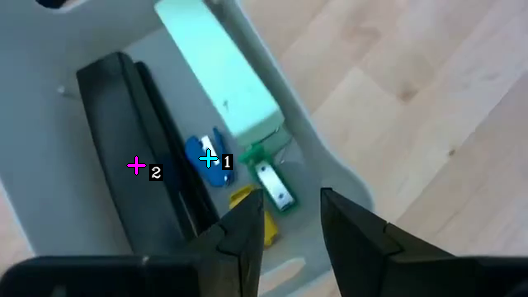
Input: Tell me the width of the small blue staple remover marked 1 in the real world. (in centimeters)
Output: 2.3 cm
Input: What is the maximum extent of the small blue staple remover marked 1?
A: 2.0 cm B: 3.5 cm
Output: B
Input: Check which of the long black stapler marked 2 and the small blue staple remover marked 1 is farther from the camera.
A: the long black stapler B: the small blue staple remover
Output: B
